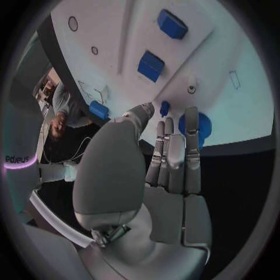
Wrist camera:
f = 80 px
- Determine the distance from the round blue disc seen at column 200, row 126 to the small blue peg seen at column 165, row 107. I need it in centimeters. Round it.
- 6 cm.
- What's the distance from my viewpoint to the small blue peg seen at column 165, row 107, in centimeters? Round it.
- 11 cm.
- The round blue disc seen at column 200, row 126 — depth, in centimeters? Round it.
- 10 cm.
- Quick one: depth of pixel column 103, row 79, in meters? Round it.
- 0.12 m.
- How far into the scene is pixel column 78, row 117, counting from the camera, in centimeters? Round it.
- 88 cm.
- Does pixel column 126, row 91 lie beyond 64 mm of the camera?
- Yes.
